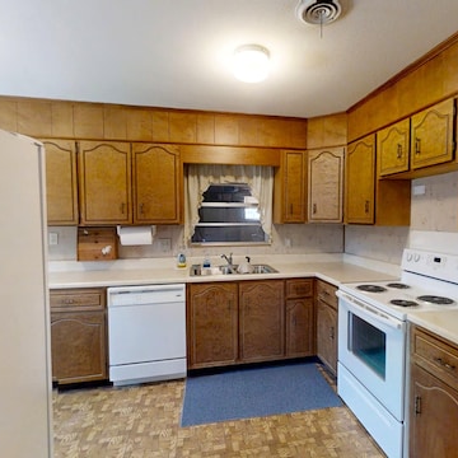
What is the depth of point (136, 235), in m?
3.078
